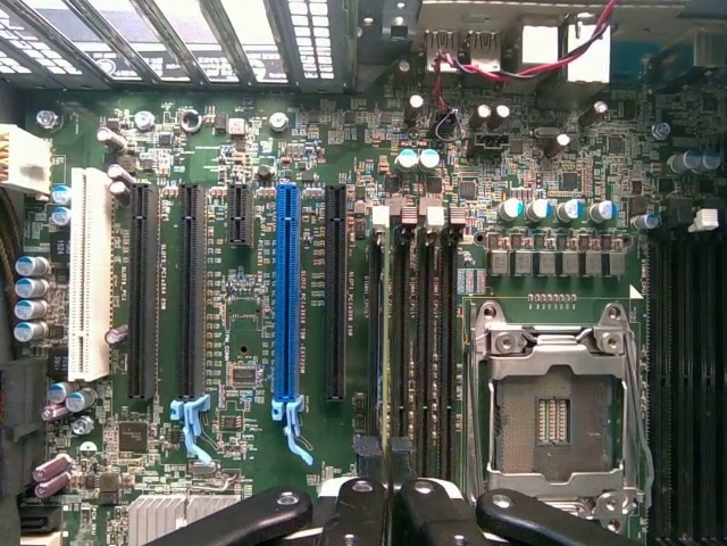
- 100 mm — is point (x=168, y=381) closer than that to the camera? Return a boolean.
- False
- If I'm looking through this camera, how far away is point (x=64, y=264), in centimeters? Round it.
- 19 cm
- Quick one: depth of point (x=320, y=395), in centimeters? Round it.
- 20 cm
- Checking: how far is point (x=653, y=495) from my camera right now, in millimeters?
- 196 mm
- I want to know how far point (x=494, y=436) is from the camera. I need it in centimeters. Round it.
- 19 cm
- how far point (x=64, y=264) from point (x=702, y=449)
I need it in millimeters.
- 292 mm
